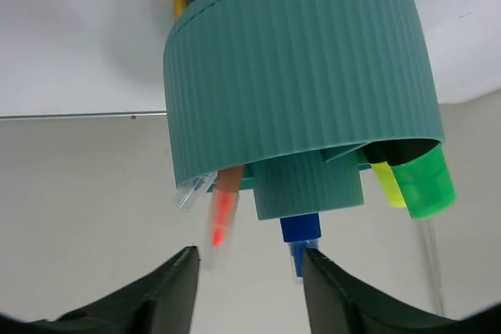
The forward offset of the yellow cap at pixel (382, 169) from the gripper's fingertips along the gripper's pointing direction is 5.3 centimeters.
Moving straight along its axis, the tool tip reaches the level of the green cap at pixel (424, 178) after 3.5 centimeters.
The green cap at pixel (424, 178) lies to the gripper's right.
The distance from the fingertips to the blue cap at pixel (299, 229) is 4.5 centimeters.
